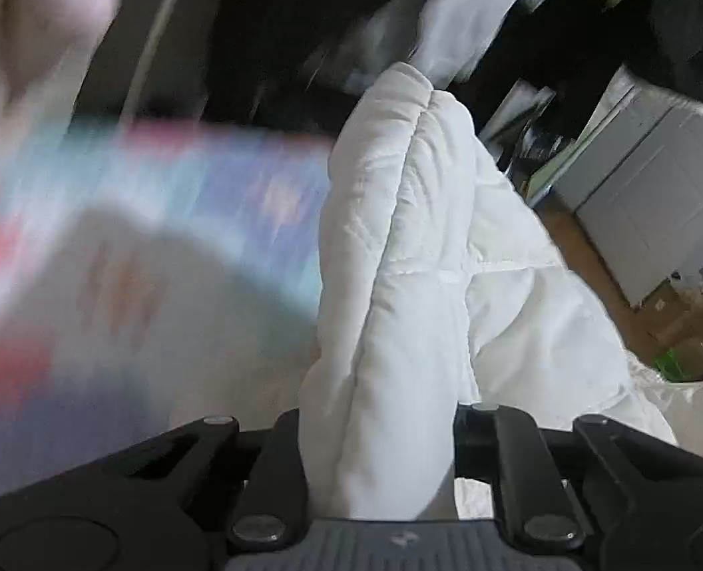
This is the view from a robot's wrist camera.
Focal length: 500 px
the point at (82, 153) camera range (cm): 29.8
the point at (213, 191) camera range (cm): 34.5
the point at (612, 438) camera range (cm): 8.1
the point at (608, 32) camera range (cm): 84.0
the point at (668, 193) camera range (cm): 222.7
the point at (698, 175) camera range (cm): 208.4
